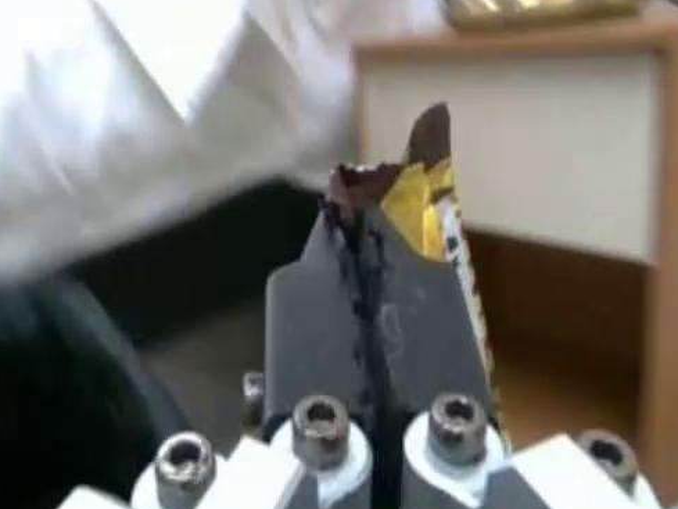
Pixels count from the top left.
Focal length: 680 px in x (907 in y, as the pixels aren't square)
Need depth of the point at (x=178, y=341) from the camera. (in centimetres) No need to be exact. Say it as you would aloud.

eighty-nine centimetres

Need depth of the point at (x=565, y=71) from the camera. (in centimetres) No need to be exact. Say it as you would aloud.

sixty-nine centimetres

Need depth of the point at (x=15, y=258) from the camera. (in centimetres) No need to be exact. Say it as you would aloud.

sixty-five centimetres

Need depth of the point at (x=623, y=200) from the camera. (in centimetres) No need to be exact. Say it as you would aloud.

sixty-eight centimetres

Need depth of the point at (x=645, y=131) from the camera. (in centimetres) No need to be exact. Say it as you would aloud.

sixty-five centimetres

